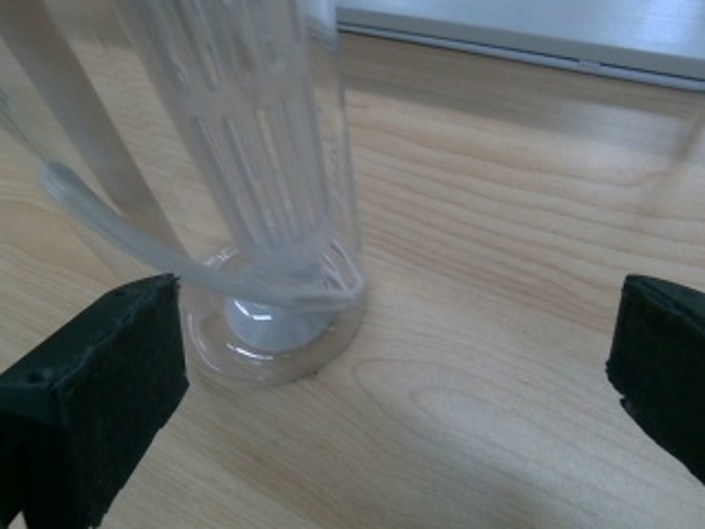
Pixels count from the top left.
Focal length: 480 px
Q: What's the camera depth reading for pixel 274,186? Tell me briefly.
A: The camera is 12.6 cm from pixel 274,186.
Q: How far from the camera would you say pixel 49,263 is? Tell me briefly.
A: It's roughly 20.4 cm from the lens.
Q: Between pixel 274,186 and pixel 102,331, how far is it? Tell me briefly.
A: About 6.7 cm, straight-line.
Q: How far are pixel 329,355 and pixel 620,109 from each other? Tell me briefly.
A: Best guess: 17.9 cm.
